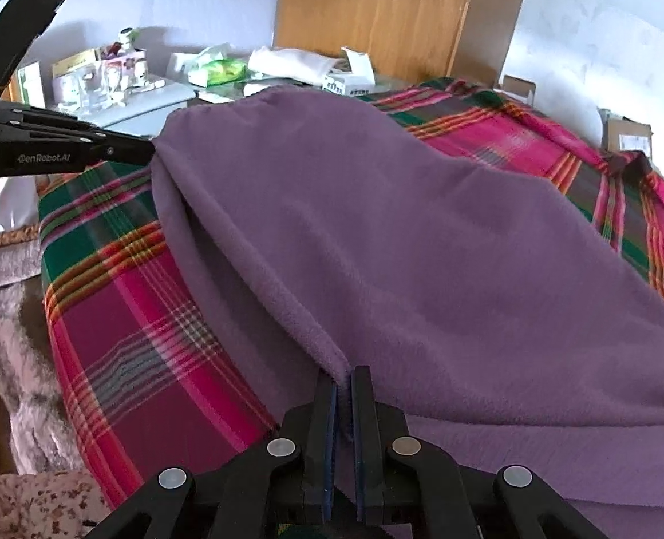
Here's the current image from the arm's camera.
What depth would a depth sensor at the camera report for point (267,193)?
A) 0.134 meters
B) 0.091 meters
C) 0.197 meters
-> C) 0.197 meters
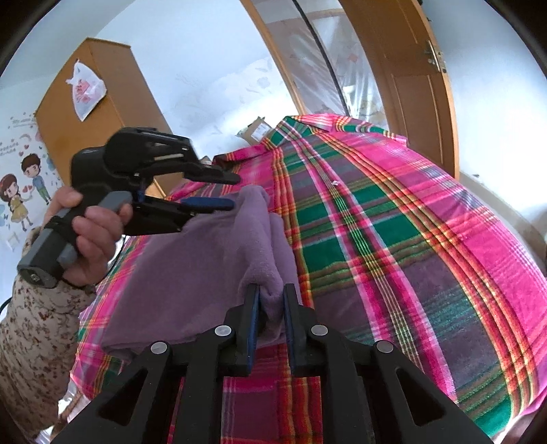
What depth would a depth sensor at the camera report for point (138,385)?
A) 0.197 meters
B) 0.025 meters
C) 0.050 meters
D) 0.099 meters
-> C) 0.050 meters
